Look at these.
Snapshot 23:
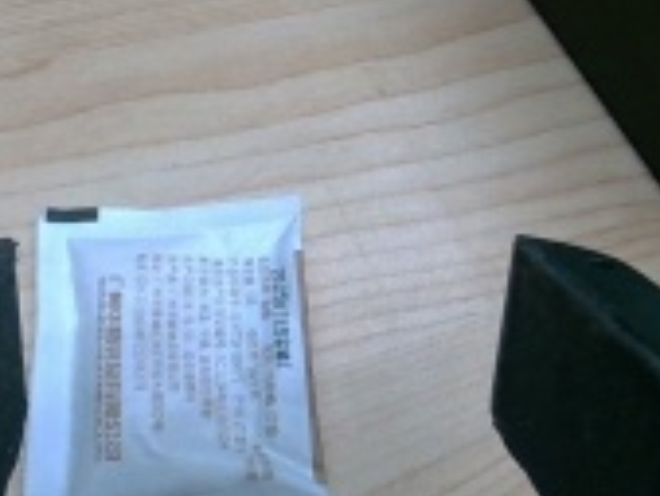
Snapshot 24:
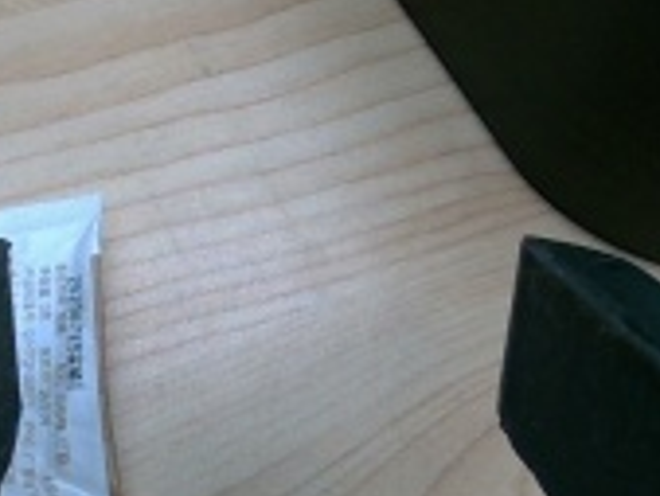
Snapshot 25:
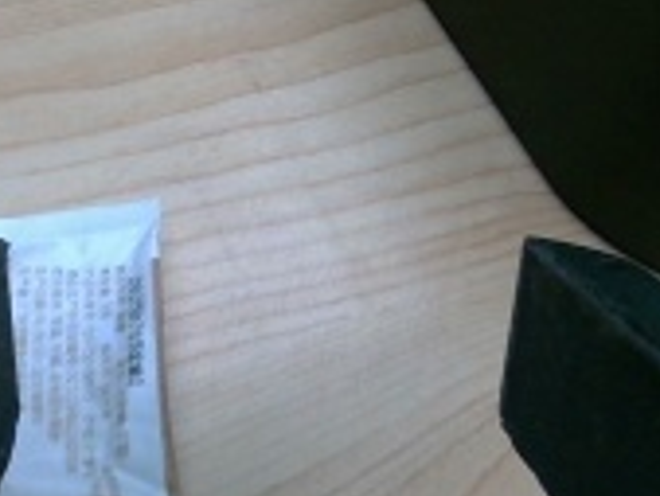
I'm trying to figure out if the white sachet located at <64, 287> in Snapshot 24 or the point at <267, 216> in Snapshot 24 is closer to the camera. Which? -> The white sachet located at <64, 287> in Snapshot 24.
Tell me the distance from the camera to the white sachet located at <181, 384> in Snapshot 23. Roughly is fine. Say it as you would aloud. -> Fourteen centimetres.
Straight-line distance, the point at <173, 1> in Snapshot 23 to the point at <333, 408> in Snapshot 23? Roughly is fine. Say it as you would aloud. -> Eleven centimetres.
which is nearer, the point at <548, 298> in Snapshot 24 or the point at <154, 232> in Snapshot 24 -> The point at <548, 298> in Snapshot 24.
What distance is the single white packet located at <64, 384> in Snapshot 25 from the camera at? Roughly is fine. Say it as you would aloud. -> Thirteen centimetres.
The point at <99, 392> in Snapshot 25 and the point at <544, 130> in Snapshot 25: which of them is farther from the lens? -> The point at <544, 130> in Snapshot 25.
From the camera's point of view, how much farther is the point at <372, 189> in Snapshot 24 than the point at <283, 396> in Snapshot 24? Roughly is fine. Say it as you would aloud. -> Three centimetres.
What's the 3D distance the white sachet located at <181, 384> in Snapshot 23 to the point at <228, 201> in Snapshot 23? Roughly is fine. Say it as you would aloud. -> Four centimetres.
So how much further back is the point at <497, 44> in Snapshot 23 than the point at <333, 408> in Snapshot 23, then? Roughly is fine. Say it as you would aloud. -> Six centimetres.
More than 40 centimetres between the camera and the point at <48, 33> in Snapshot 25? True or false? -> False.
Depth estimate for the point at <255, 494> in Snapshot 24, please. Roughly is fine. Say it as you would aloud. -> Thirteen centimetres.
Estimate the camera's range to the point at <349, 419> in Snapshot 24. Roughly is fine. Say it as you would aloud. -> Fourteen centimetres.
